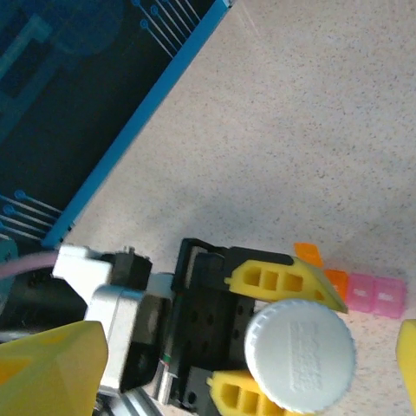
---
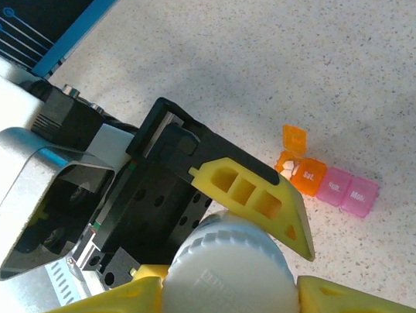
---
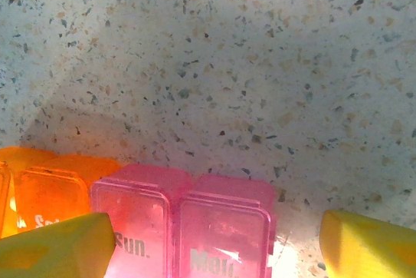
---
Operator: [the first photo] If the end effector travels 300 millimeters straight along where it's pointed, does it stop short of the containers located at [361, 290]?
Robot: No
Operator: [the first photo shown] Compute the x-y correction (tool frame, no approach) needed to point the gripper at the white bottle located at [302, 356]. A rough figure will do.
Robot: Right 20 millimeters / down 34 millimeters
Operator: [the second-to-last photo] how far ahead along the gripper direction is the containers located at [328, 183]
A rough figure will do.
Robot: 230 millimeters
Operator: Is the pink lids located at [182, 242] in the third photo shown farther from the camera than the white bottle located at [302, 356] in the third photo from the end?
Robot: No
